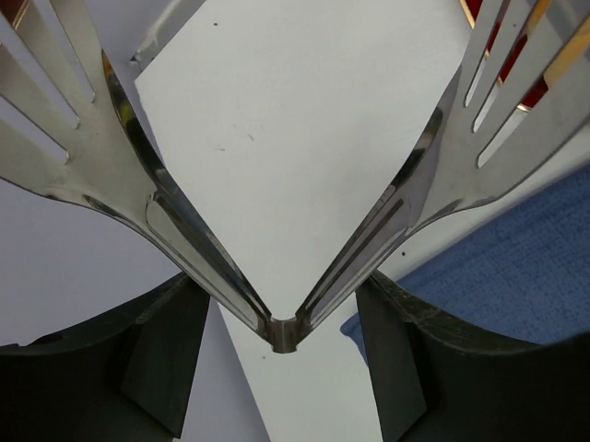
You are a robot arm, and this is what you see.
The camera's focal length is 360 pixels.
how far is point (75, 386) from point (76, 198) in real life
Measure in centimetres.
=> 3.8 cm
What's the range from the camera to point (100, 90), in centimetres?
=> 8.2 cm
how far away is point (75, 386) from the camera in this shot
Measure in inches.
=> 2.4 in
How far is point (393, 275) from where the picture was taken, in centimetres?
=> 30.2 cm
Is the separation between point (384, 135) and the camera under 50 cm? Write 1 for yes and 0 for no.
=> 1
